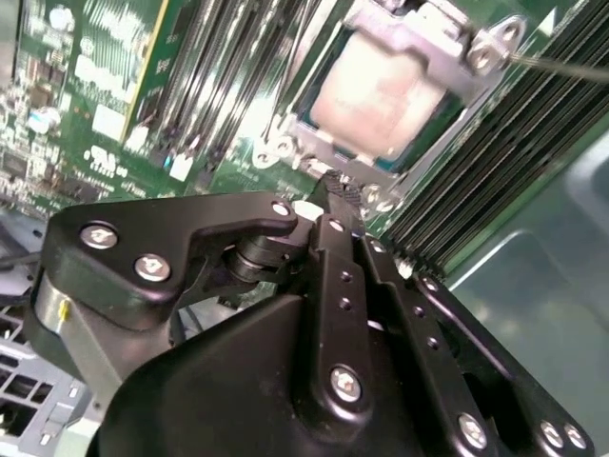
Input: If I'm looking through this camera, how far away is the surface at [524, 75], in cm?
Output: 14.7 cm
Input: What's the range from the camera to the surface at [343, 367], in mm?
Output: 65 mm
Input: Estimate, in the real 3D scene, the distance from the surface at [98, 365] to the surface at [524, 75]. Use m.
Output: 0.169 m
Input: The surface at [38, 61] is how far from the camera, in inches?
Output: 6.0 in
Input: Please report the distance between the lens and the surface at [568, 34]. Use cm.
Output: 13.8 cm
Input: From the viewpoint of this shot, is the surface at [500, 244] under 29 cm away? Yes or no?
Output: yes
